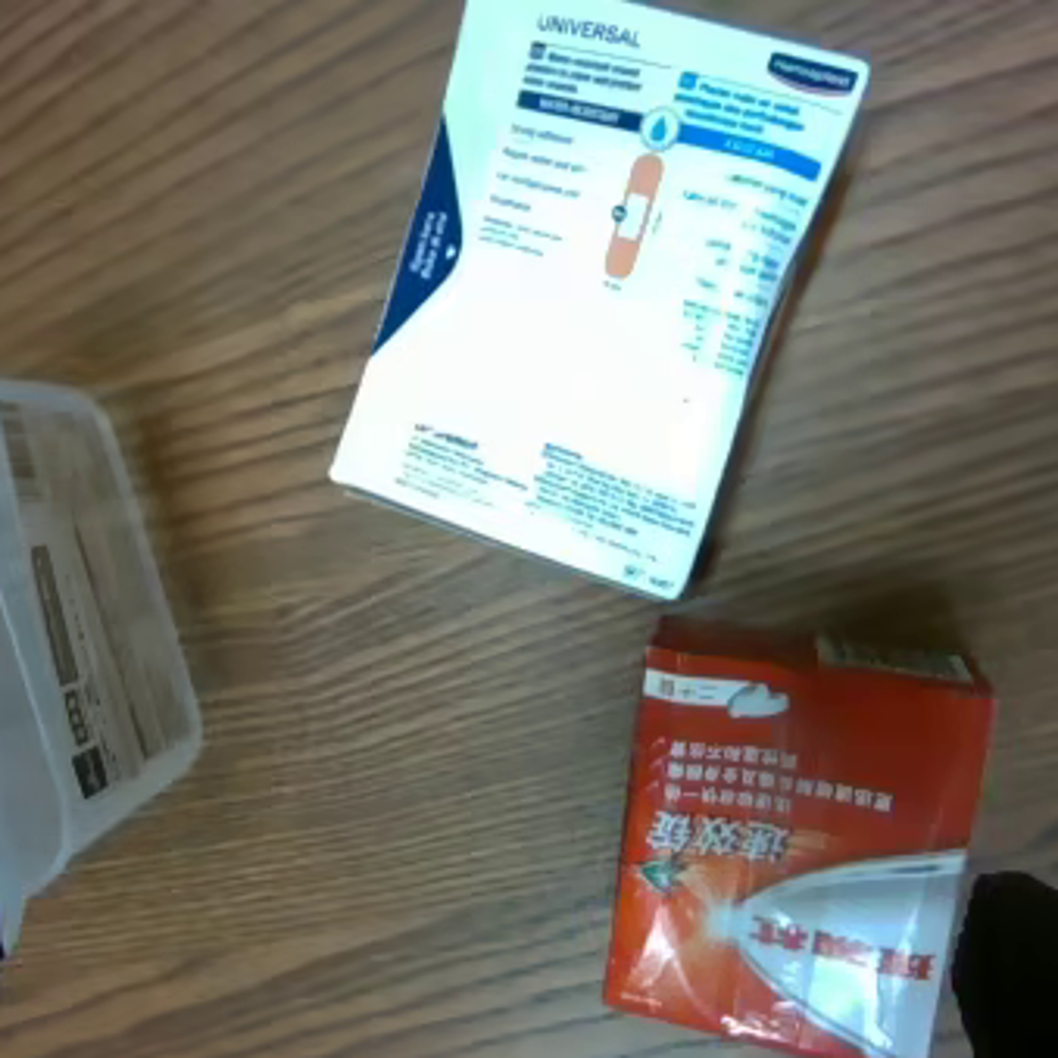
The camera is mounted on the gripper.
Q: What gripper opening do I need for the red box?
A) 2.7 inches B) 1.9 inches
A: A) 2.7 inches
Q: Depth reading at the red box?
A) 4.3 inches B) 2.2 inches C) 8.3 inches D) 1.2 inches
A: C) 8.3 inches
